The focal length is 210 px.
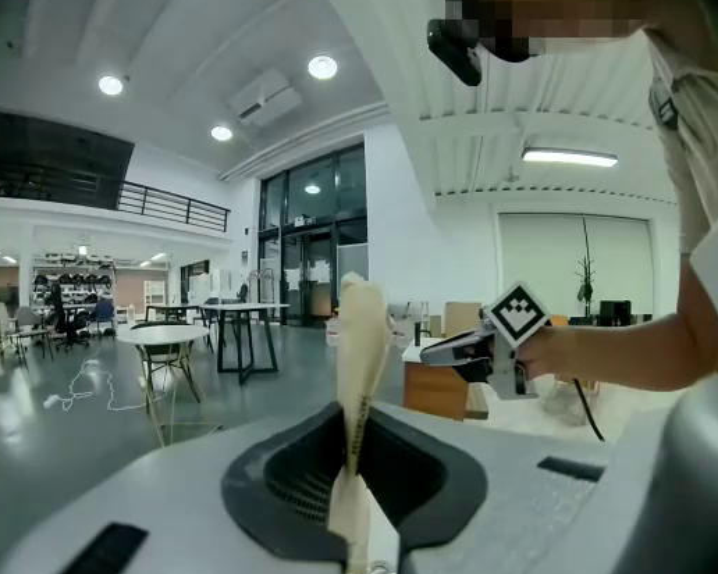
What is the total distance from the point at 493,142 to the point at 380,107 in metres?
3.01

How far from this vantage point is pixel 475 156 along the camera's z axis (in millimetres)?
2418

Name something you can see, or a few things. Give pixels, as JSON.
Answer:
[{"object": "toothbrush", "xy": [361, 345]}]

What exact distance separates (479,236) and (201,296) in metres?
8.28

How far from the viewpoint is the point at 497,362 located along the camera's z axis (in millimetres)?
245

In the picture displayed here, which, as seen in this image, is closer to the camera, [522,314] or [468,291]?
[522,314]

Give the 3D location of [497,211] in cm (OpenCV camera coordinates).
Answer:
(251.4, -137.7, 339.8)

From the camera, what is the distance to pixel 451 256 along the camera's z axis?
3730 millimetres

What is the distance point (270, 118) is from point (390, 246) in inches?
174.76

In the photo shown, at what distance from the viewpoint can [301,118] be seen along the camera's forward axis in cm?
465.0

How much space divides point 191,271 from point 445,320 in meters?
9.49

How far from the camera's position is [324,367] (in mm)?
2391

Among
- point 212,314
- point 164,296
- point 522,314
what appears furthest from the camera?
point 164,296

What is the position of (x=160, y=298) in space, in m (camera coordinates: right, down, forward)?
(-8.608, 0.374, 6.947)

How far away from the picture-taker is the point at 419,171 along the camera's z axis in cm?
249.9

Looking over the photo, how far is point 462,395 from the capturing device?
1118mm

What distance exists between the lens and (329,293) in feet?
16.57

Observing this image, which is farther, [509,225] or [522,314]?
[509,225]
